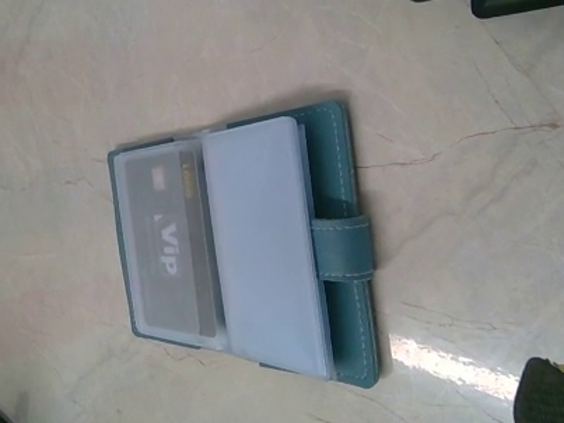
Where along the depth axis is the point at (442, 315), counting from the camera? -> Estimated at 18.5 cm.
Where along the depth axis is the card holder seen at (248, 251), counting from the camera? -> Estimated at 22.1 cm.
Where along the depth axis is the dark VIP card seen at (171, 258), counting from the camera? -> Estimated at 26.1 cm.
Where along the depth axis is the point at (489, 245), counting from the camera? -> Estimated at 17.1 cm.
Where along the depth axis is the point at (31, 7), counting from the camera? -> Estimated at 34.6 cm.
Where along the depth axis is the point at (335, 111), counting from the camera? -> Estimated at 19.3 cm.
